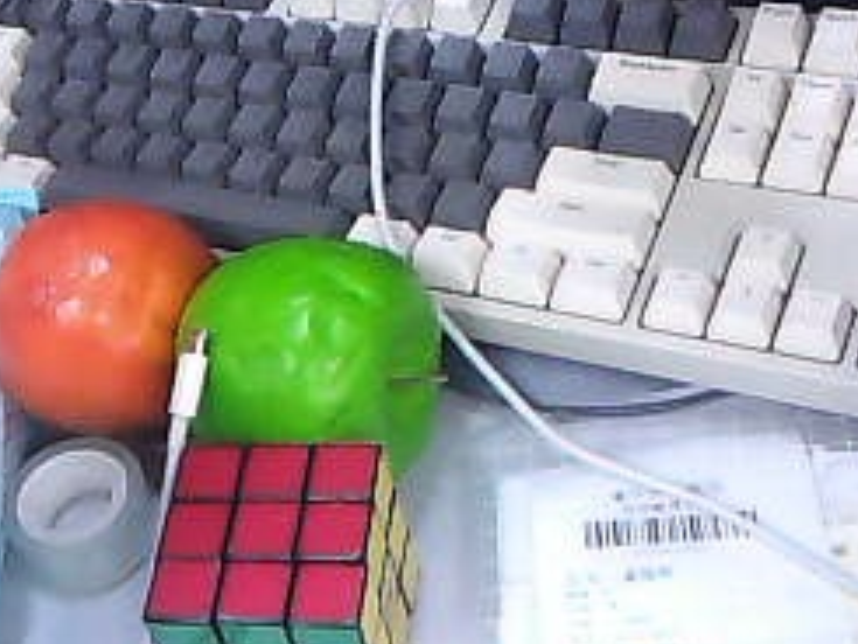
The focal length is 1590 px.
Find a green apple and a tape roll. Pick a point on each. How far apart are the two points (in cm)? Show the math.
Green apple: at (323, 323), depth ≈ 44.4 cm
Tape roll: at (82, 512), depth ≈ 49.9 cm
Offset in the image plane ≈ 9.5 cm
Depth offset = 49.9 - 44.4 = 5.5 cm
Straight-line distance = √(offset in the image plane² + depth offset²) = √(9.5² + 5.5²) = 11.0 cm
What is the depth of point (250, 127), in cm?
55.4
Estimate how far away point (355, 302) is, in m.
0.449
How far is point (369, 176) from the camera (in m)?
0.526
